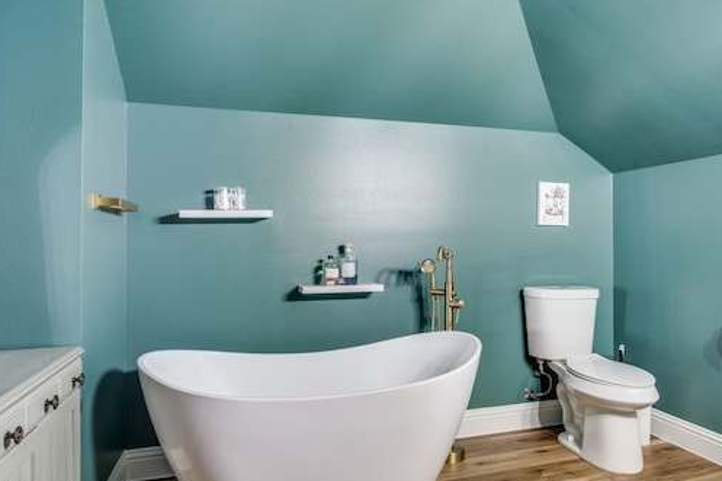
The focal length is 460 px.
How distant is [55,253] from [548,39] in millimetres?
2208

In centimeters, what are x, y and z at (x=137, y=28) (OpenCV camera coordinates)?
(-91, -87, 203)

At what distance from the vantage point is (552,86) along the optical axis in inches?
96.2

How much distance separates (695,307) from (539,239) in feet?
2.90

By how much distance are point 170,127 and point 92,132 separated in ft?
2.02

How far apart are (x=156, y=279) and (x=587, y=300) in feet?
7.41

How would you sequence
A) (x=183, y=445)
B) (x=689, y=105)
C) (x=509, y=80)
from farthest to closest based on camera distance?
(x=509, y=80)
(x=689, y=105)
(x=183, y=445)

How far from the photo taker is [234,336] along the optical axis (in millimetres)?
2351

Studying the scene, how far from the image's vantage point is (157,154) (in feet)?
7.56

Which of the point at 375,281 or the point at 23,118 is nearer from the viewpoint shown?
the point at 23,118

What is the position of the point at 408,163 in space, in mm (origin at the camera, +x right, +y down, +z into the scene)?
(274, -427, 2579)

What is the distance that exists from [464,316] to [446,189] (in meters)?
0.73

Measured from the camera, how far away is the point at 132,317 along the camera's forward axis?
227cm

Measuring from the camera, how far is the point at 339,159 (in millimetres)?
2483

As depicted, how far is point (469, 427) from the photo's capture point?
2.59 meters

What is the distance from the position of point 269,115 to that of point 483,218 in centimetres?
130

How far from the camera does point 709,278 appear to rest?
7.28ft

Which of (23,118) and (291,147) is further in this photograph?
(291,147)

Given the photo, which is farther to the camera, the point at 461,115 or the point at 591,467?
the point at 461,115

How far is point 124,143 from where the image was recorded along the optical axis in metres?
2.25

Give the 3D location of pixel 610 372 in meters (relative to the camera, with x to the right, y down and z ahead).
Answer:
(1.24, 0.66, 2.18)

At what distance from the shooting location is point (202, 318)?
2.32 metres

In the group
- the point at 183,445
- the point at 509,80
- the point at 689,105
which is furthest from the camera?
the point at 509,80
